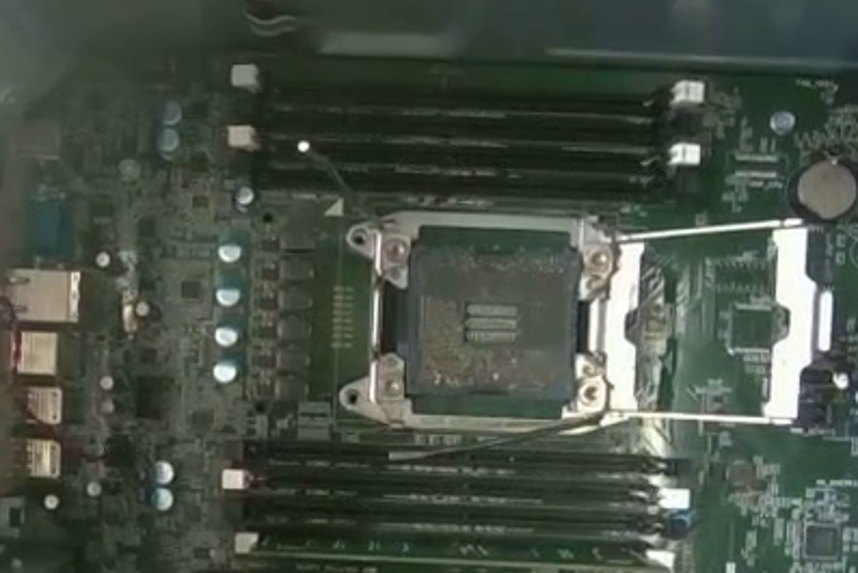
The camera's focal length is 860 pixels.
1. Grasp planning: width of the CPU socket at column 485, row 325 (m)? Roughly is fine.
0.08 meters
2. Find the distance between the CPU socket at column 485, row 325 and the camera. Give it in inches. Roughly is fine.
12 inches
